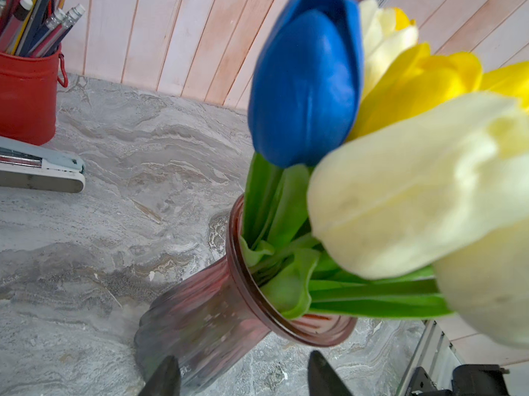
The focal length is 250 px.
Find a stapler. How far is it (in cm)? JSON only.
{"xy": [10, 162], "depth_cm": 27.3}
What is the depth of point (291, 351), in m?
0.372
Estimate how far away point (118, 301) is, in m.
0.285
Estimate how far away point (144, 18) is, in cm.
43.9
